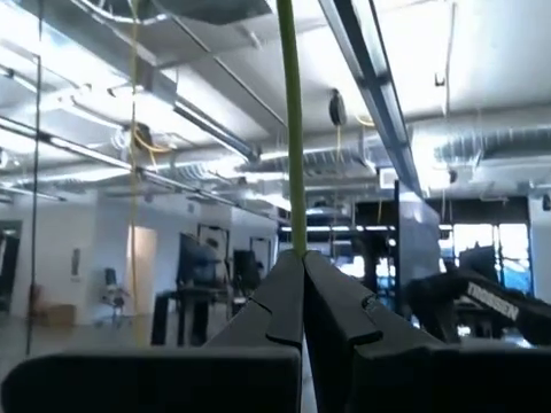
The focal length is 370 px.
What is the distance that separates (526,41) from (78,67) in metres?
3.674

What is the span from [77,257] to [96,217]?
1.868 feet

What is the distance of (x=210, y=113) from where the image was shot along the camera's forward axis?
442.7 centimetres

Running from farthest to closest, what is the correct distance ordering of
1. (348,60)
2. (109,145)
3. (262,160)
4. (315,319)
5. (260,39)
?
(262,160) > (109,145) > (260,39) > (348,60) > (315,319)

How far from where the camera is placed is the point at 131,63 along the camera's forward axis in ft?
10.457

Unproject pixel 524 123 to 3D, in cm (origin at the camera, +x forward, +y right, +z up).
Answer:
(387.5, 257.6, 86.4)

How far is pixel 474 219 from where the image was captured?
5187 millimetres

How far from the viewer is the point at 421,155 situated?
179.35 inches

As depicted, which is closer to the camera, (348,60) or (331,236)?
(348,60)

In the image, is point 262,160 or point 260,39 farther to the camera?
point 262,160

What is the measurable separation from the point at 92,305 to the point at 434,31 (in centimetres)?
470.1

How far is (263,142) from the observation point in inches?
202.56

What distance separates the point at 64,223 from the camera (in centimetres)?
477.2

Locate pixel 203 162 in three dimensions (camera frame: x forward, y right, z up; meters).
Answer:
(5.132, -0.994, 0.610)

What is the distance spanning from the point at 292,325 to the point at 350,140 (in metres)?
4.713

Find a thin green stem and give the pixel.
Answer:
(295,129)

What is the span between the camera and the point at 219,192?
214.45 inches

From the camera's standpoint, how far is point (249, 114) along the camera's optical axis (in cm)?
444.6
